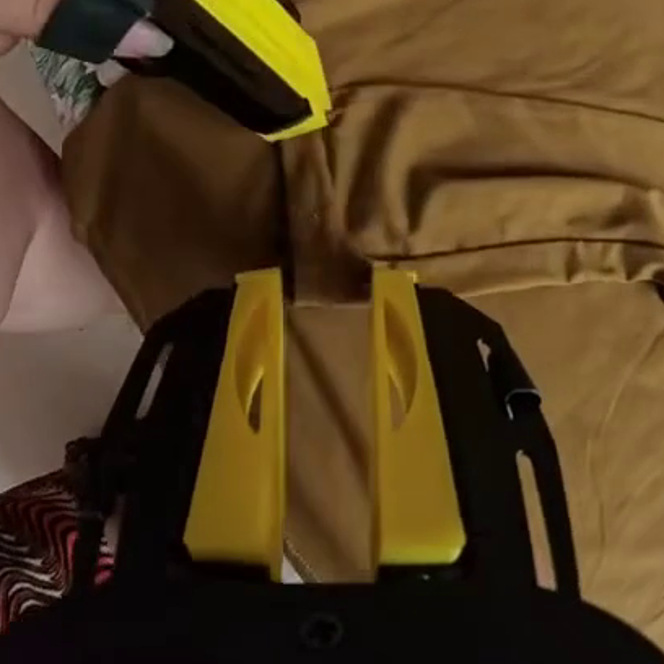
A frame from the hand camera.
Q: For this image, determine the depth of the surface at 578,394.
A: about 20.1 cm
Q: depth check: the surface at 43,536 vs the surface at 563,308, which is farther
A: the surface at 43,536
Q: More than 8.7 cm between the camera and the surface at 594,404?
A: yes
Q: I'd like to know the distance between the surface at 531,275 and the surface at 594,404.
A: about 7.2 cm
Q: The surface at 531,275 — depth?
A: about 19.4 cm
Q: How far back from the lens is the surface at 624,212?
A: about 19.6 cm
